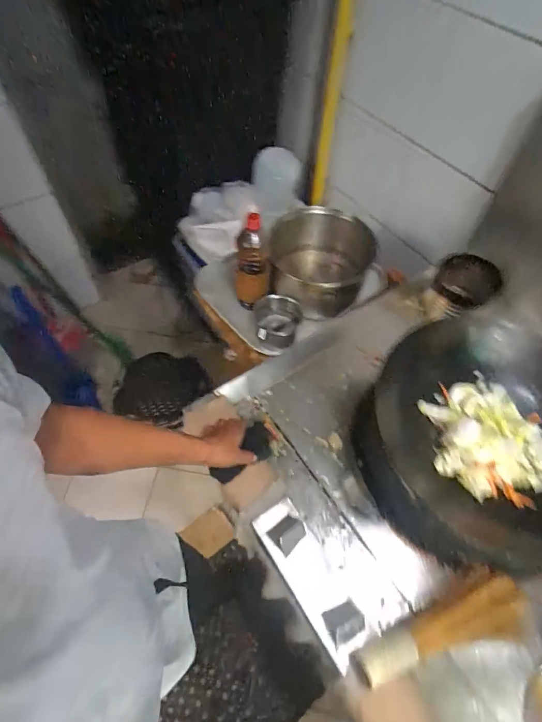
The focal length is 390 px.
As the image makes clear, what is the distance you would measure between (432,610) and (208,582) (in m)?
0.834

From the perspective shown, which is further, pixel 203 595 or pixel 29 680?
pixel 203 595

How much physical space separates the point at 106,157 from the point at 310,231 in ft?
2.681

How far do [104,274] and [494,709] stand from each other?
1.962 m

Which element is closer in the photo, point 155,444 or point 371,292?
point 155,444

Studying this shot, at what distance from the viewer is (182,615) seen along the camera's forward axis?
0.590 meters

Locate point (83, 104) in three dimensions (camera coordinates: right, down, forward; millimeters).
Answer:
(-549, -752, 1145)

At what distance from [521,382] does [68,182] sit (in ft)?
5.117

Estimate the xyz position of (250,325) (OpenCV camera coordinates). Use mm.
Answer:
(-56, -97, 1074)

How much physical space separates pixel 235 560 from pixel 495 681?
32.18 inches

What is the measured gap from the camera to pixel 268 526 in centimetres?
68.2

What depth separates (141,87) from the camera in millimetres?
946

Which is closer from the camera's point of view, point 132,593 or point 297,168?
point 132,593

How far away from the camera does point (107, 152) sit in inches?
51.83

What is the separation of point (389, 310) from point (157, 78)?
0.752 m

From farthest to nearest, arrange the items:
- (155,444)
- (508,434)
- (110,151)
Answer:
(110,151), (508,434), (155,444)

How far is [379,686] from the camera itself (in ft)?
1.845

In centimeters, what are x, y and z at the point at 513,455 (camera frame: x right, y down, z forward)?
(42.8, 16.6, 69.1)

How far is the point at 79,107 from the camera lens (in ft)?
3.786

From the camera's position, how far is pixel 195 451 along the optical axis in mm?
608

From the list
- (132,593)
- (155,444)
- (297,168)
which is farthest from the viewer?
(297,168)

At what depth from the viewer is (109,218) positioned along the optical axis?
161.6cm

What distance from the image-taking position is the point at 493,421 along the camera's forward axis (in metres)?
0.745
